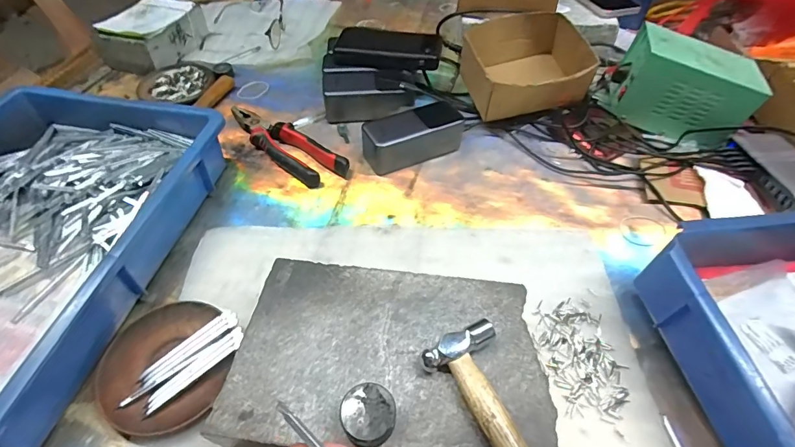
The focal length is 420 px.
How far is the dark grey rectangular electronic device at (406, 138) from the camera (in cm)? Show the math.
Edges: (362, 152), (464, 123)
Real size parallel to the image plane: about 14.0 cm
Size in pixels = sqrt((464 - 362)^2 + (152 - 123)^2) = 106 px
Distance from the camera = focal length * real size / size in pixels = 420 * 14.0 / 106 = 55.5 cm
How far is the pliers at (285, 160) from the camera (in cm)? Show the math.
Edges: (232, 106), (345, 178)
Real size parallel to the image plane: about 18.2 cm
Size in pixels = sqrt((345 - 232)^2 + (178 - 106)^2) = 134 px
Distance from the camera = focal length * real size / size in pixels = 420 * 18.2 / 134 = 57.0 cm
